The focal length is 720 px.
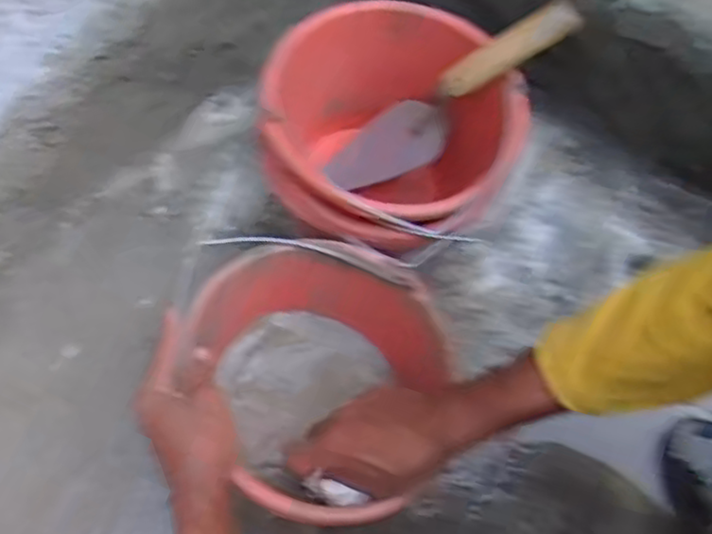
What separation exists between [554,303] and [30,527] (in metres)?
0.621

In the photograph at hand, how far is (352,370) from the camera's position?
27.67 inches

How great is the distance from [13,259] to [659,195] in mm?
752

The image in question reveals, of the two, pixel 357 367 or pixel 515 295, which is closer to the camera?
pixel 357 367

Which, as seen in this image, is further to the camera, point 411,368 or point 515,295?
point 515,295

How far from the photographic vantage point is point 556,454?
2.511 feet

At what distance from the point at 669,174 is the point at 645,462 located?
1.105 feet

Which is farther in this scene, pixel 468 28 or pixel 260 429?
pixel 468 28

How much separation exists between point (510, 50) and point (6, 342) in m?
0.590

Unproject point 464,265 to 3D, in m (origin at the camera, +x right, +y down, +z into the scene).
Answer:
(0.121, -0.001, 0.866)

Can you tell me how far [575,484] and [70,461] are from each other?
512 millimetres

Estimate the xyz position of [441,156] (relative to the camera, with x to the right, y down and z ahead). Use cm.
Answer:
(8.4, -11.4, 78.0)

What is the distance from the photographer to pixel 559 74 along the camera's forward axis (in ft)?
2.917

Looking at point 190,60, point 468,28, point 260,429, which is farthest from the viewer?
point 190,60

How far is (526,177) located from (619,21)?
0.642 ft

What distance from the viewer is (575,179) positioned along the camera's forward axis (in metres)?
0.917

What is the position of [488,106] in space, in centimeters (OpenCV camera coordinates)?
(12.4, -15.6, 74.2)

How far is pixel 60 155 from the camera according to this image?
0.769 metres

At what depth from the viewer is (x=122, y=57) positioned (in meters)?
0.769

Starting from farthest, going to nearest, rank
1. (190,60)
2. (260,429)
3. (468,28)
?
(190,60) → (468,28) → (260,429)

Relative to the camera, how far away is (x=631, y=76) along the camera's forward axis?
85.1 cm

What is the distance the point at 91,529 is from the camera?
2.214ft

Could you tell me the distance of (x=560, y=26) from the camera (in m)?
0.688
